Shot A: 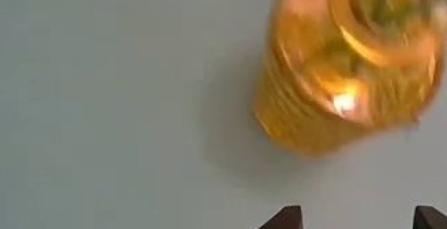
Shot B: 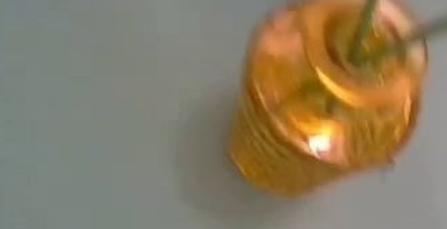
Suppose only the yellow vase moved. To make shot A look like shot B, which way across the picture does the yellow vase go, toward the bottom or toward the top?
toward the bottom
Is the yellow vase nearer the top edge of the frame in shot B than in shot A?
no
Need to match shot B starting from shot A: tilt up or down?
up
